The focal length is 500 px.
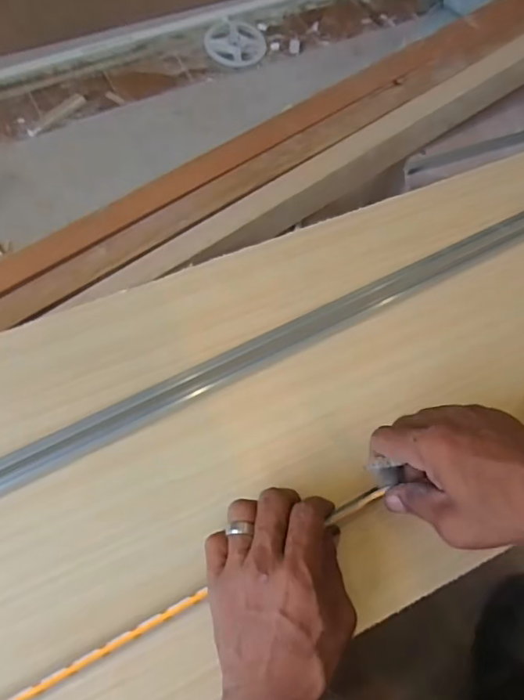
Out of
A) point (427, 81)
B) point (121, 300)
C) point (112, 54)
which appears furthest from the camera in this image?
point (112, 54)

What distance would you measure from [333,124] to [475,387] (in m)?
0.343

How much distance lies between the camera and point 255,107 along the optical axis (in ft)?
2.941

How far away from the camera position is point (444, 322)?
1.532 ft

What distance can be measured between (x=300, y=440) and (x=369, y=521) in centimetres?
8.3

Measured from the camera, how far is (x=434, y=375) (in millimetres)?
443

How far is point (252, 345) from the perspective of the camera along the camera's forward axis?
1.493 feet

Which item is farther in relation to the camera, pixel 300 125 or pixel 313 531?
pixel 300 125

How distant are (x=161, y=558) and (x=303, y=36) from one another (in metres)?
1.055

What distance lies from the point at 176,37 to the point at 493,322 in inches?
34.85

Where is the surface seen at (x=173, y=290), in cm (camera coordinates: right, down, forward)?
(-8.4, -5.6, 46.6)

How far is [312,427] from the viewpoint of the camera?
42.0 centimetres

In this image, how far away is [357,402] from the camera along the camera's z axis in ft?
1.406

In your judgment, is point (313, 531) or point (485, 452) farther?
point (313, 531)

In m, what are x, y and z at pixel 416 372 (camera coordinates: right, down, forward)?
(0.138, 0.020, 0.442)

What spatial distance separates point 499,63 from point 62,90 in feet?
2.451

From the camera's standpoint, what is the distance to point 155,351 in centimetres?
44.8

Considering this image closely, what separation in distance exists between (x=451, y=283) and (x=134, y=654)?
41.2cm

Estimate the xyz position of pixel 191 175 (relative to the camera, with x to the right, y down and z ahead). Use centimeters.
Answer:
(-7.9, -19.4, 55.1)

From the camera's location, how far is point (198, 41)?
0.993 metres

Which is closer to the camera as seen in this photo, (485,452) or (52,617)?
(485,452)

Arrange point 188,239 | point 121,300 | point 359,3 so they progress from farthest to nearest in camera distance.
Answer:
point 359,3
point 188,239
point 121,300

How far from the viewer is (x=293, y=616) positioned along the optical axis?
300 millimetres
